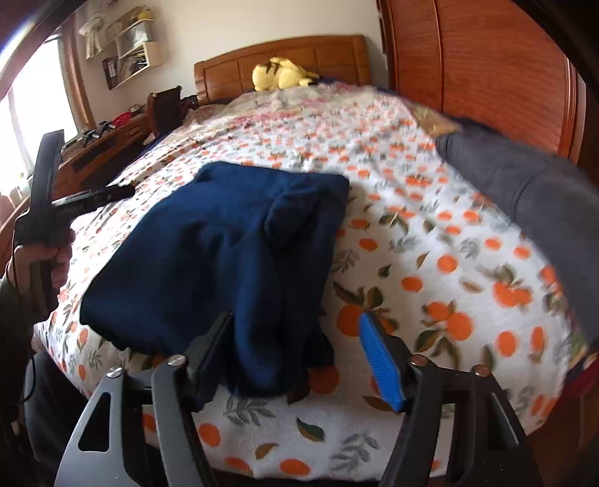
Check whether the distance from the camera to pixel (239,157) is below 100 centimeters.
Yes

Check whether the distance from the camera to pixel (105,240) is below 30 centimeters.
No

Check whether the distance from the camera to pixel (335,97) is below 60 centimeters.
No

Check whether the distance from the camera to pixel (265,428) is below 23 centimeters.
Yes

